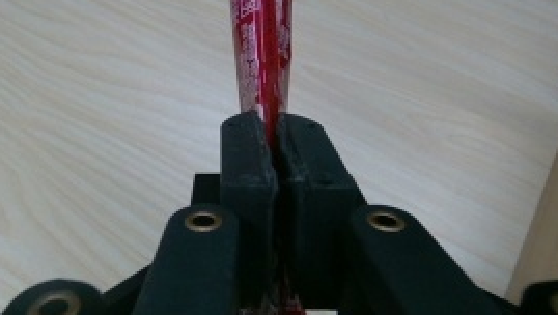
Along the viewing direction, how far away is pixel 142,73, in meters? 0.300 m
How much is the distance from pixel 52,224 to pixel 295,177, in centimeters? 21.3 cm
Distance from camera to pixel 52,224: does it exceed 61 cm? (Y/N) N
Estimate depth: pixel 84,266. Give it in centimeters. 23.6 cm
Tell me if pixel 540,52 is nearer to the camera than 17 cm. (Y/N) N
